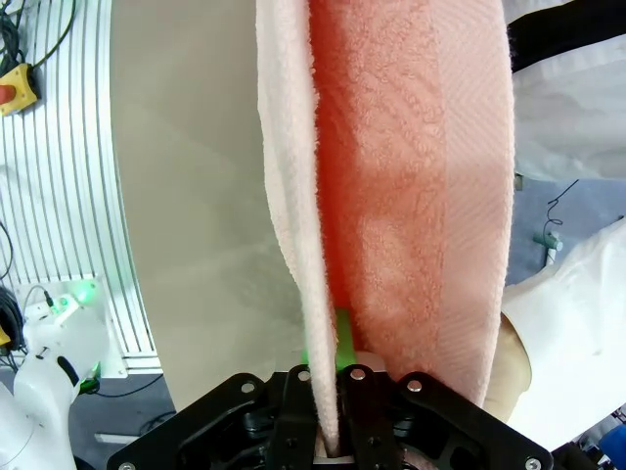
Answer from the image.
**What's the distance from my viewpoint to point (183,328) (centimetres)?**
52.9

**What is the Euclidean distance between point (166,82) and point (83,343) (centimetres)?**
49.3

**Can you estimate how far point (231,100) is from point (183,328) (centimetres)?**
35.6

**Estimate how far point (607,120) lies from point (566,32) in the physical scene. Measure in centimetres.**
13.1

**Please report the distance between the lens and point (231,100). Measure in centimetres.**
44.6

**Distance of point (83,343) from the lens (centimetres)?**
55.1

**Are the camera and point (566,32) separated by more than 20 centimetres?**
Yes.

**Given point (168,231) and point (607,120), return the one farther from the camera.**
point (168,231)

